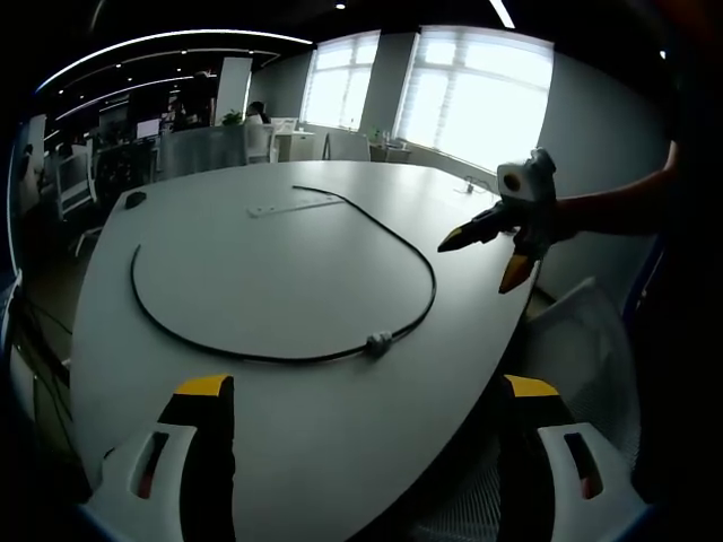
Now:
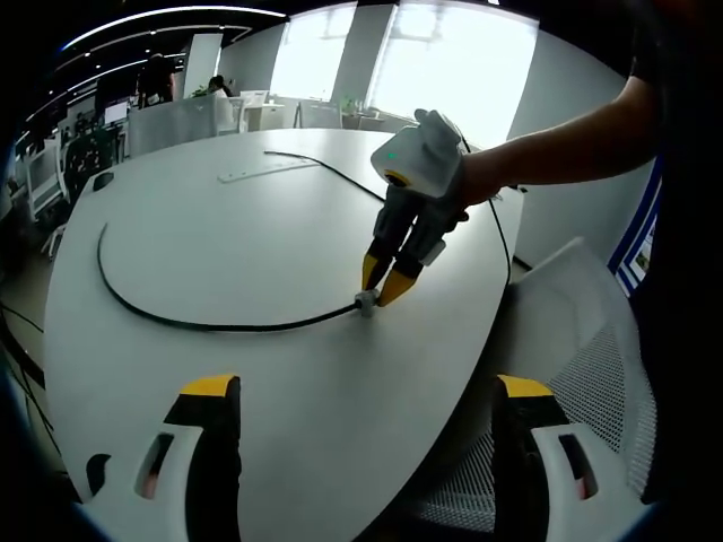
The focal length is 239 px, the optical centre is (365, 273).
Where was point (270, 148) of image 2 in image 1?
[298, 182]
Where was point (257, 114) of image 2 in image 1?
[287, 141]
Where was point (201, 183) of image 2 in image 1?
[231, 214]
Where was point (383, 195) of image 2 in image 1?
[406, 237]
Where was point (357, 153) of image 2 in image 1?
[383, 189]
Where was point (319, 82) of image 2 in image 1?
[347, 111]
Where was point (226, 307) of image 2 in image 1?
[251, 338]
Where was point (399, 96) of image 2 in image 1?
[425, 127]
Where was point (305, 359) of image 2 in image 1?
[319, 391]
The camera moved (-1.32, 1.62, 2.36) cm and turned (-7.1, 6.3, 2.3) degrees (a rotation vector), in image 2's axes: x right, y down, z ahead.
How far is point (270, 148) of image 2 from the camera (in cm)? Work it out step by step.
Match in image 1: (298, 182)
Lens distortion: too large to triangulate
Estimated depth ~ 70.6 cm
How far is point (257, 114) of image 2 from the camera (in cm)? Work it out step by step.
Match in image 1: (287, 141)
Lens distortion: too large to triangulate
Estimated depth ~ 270.5 cm
